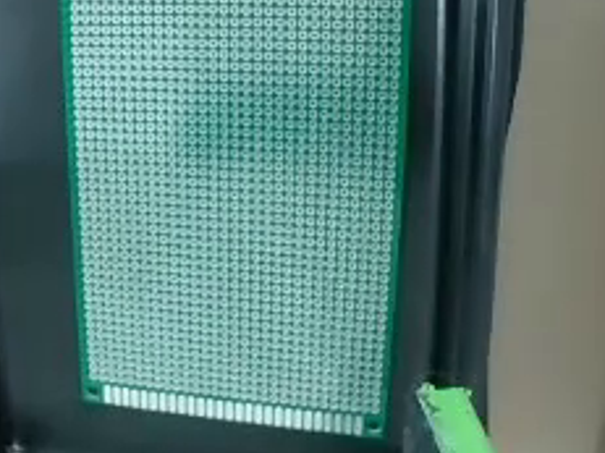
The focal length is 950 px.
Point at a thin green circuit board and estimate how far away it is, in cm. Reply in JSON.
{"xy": [239, 72], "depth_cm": 20.9}
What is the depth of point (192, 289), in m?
0.23
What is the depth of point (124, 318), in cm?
23.5
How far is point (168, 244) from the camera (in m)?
0.23
